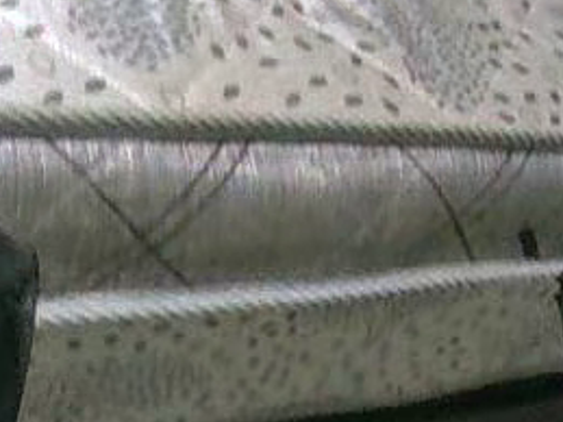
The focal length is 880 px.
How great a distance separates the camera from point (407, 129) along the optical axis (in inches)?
14.67

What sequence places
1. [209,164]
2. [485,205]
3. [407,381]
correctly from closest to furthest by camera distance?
[209,164] < [485,205] < [407,381]

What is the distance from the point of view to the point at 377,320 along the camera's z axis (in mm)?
425

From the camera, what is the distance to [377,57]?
1.305ft

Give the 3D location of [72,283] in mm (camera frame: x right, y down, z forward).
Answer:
(-76, 27, 319)

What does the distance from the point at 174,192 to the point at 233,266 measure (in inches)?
1.76

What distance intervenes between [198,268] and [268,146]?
0.177 feet

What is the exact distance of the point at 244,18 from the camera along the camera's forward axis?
1.239ft

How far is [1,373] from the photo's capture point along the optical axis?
0.09 m

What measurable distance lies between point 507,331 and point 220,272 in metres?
0.22

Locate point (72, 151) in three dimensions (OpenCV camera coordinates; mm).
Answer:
(-71, -20, 299)

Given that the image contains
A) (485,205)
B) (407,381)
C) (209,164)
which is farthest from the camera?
(407,381)

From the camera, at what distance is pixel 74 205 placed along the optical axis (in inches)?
11.94

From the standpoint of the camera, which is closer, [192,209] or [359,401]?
[192,209]

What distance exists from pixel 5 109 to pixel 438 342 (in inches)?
10.79

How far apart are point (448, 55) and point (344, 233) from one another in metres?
0.11

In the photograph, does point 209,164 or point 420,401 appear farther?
point 420,401

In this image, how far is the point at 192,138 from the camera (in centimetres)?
32.4

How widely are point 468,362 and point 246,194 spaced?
24.2 centimetres

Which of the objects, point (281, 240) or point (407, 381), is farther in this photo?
point (407, 381)

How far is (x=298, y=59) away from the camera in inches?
14.72

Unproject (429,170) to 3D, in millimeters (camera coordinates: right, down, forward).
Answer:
(62, -17, 377)

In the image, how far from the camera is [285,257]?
14.11 inches
